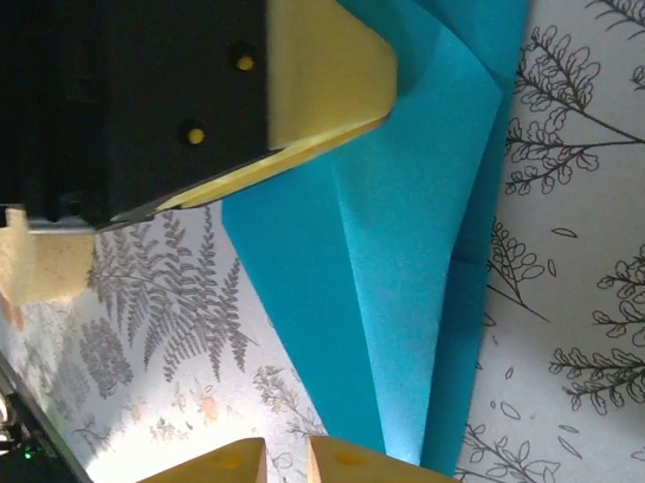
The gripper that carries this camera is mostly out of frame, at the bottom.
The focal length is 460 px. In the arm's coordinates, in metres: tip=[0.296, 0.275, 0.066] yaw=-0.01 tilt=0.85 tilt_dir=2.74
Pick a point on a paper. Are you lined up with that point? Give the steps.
Paper: at (397, 238)
Where the gripper would land, going straight down: (416, 391)
Offset right in the picture ≈ -0.006 m
Offset up in the picture ≈ 0.042 m
Picture right, in the arm's axes = (cos(yaw), sin(yaw)) = (cos(-0.01), sin(-0.01)) = (1.000, -0.010)
Picture up, in the arm's axes = (-sin(yaw), cos(yaw)) = (0.010, 1.000)
Move = offset right · picture right + offset up · picture up = -0.006 · (1.000, -0.010) + 0.042 · (0.010, 1.000) = (-0.006, 0.042) m
New position = tip + move = (0.296, 0.275) + (-0.006, 0.042) = (0.290, 0.317) m
Length of the move = √((-0.006)² + 0.042²) = 0.042 m
Lined up (within 0.02 m)? 0.042 ≥ 0.02, so no
